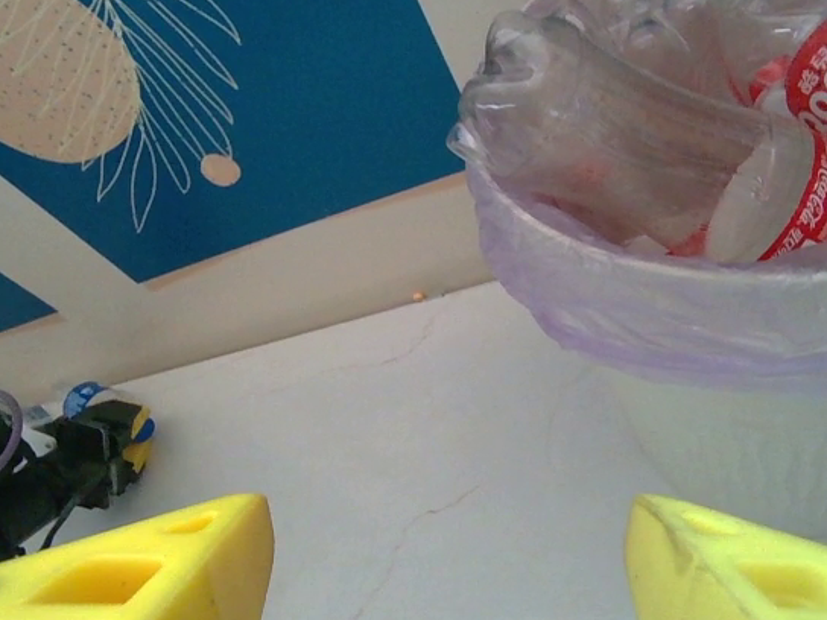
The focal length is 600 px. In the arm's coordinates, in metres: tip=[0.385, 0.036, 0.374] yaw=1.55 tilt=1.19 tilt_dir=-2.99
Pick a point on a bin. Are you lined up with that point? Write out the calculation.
Bin: at (672, 313)
Spot straight below the gripper: below the image
Offset right in the image ≈ 0.044 m
Offset up in the image ≈ 0.083 m
Image right, in the arm's axes = (cos(yaw), sin(yaw)) = (cos(1.55), sin(1.55)) = (0.021, 1.000)
Image up, in the arm's axes = (-sin(yaw), cos(yaw)) = (-1.000, 0.021)
Move = offset right × image right + offset up × image up = 0.044 × (0.021, 1.000) + 0.083 × (-1.000, 0.021) = (-0.082, 0.046) m
Goal = tip + move = (0.385, 0.036) + (-0.082, 0.046) = (0.303, 0.082) m
Distance to move = √((-0.082)² + 0.046²) = 0.094 m
Lined up (within 0.02 m)? 0.094 ≥ 0.02, so no
